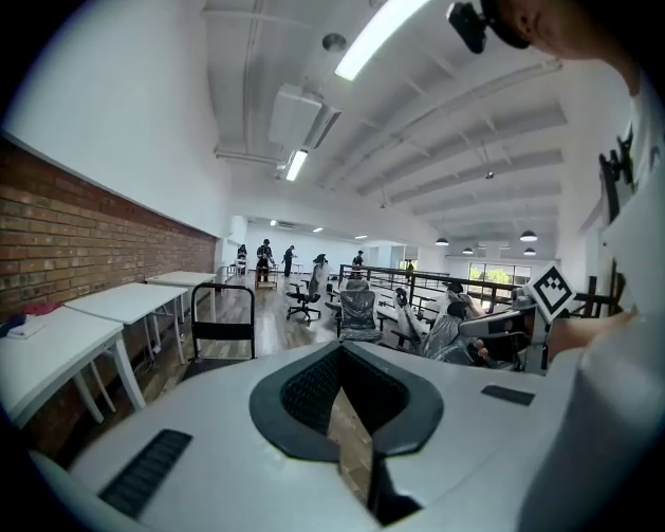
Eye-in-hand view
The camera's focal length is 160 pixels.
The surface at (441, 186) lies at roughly 3.64 m from the camera.
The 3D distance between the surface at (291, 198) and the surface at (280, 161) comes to 1.81 m.
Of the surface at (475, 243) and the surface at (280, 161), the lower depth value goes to the surface at (280, 161).
